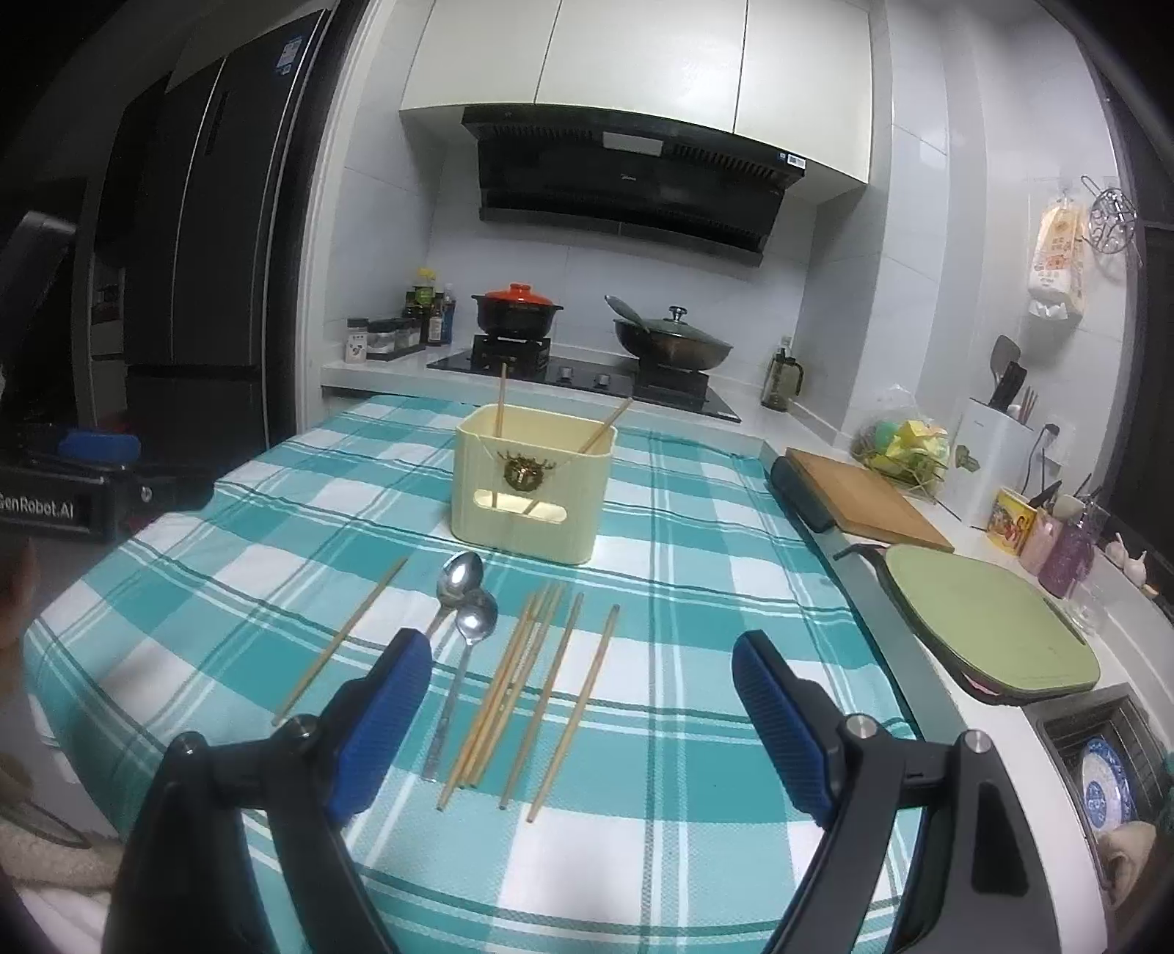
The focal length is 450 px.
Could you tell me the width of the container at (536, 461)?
15 cm

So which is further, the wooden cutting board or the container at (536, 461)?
The wooden cutting board

